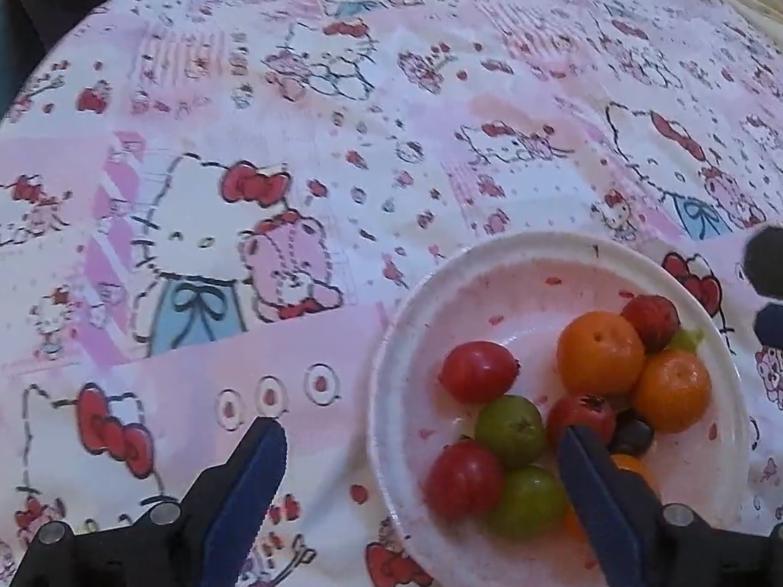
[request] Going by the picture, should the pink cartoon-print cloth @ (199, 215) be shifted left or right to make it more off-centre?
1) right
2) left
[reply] 2) left
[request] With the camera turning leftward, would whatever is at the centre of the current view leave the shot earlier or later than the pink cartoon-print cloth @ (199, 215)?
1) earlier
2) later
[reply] 1) earlier
